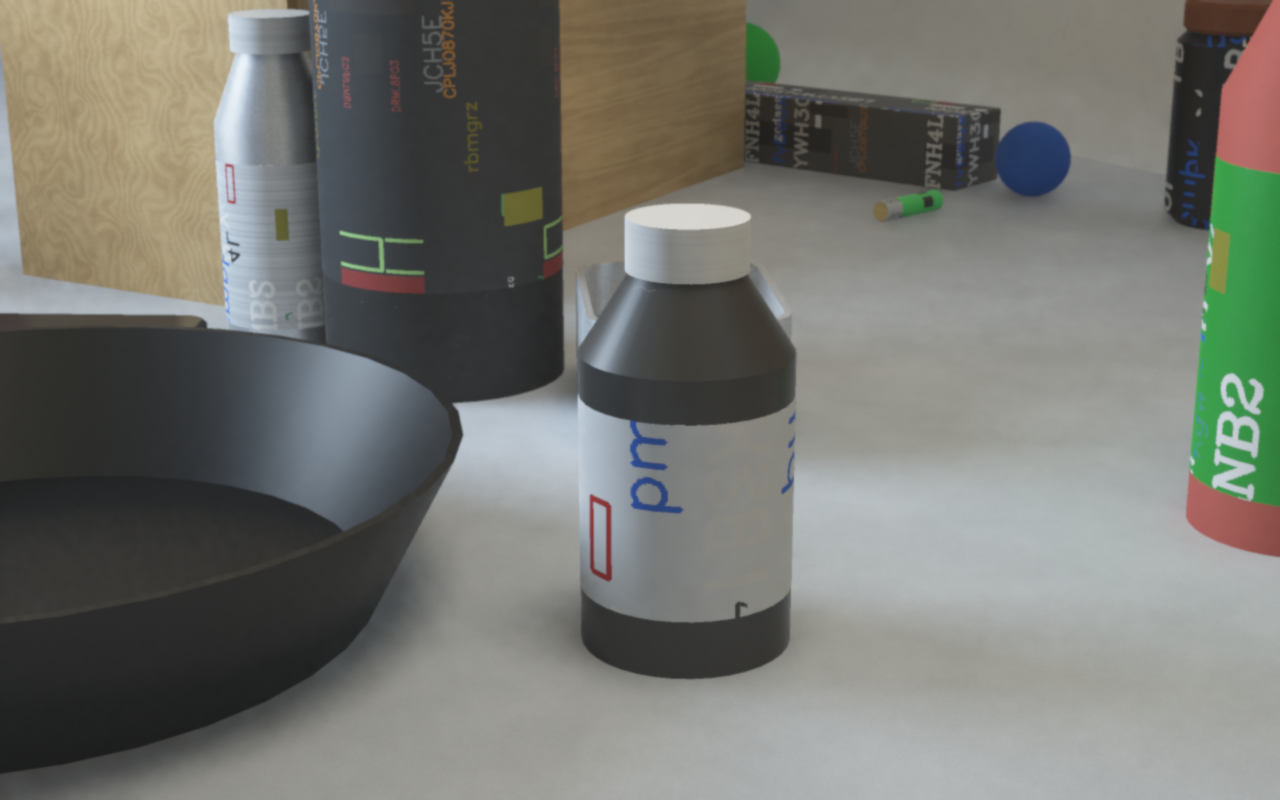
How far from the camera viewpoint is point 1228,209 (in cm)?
53.5

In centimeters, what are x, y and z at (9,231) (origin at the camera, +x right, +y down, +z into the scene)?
(-31.2, -8.3, 96.1)

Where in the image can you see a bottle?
(686, 455)

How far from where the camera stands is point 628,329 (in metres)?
0.456

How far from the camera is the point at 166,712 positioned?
1.420 ft

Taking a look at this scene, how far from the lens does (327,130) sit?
26.58 inches

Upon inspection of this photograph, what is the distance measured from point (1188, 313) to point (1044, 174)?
9.14 inches

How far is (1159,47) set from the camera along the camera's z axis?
1222 mm

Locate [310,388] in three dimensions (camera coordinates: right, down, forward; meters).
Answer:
(-0.100, -0.003, 0.587)

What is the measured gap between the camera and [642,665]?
0.471 m

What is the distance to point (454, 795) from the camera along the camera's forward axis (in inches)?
16.33

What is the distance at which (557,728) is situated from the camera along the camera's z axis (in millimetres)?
445

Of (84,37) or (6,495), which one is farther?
(84,37)

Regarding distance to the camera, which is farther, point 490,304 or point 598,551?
point 490,304

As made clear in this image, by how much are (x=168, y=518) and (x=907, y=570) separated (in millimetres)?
213

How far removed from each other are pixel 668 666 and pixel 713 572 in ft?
0.087

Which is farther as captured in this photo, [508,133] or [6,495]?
[508,133]

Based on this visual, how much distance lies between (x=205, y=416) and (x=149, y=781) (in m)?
0.197
